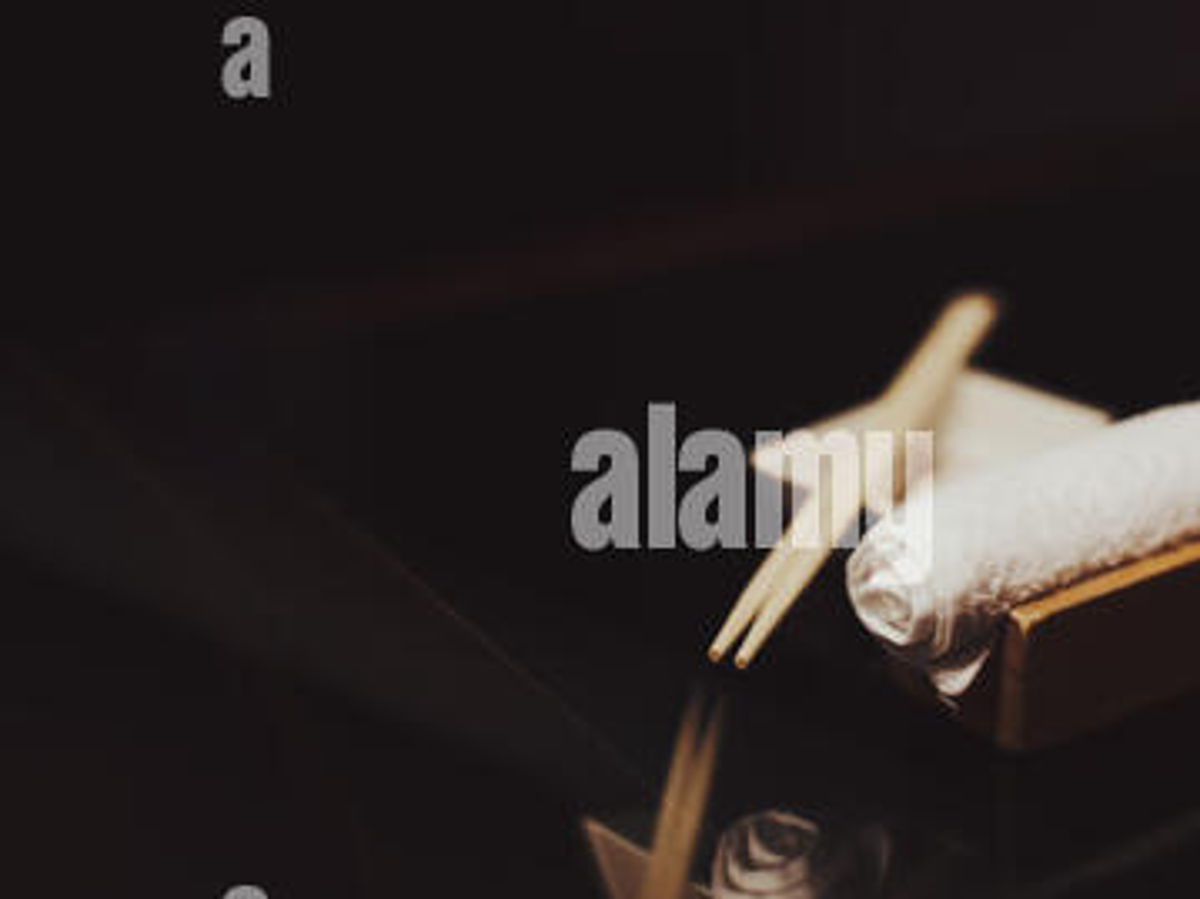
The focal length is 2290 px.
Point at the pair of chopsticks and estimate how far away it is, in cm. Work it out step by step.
Location: (847, 492)
Edges: (720, 660), (984, 295)
Apparent size = √((984 − 720)² + (660 − 295)²) = 450 px
Physical size ≈ 15.2 cm
Distance = focal length × physical size / apparent size = 2290 × 15.2 / 450 = 77.4 cm
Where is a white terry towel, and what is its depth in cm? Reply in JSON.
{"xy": [1108, 509], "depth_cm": 71.5}
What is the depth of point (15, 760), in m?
0.828
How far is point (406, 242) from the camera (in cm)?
95.6
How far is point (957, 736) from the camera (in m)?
0.735
